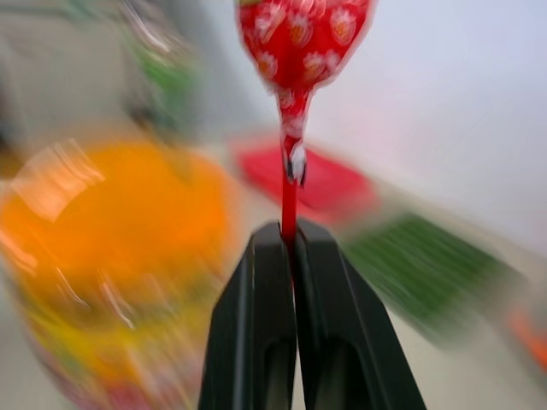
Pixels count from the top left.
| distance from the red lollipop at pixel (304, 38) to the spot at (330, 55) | 7 mm |
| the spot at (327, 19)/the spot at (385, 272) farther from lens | The spot at (385, 272) |
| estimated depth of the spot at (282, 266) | 69 mm |
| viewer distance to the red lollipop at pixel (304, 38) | 74 mm |
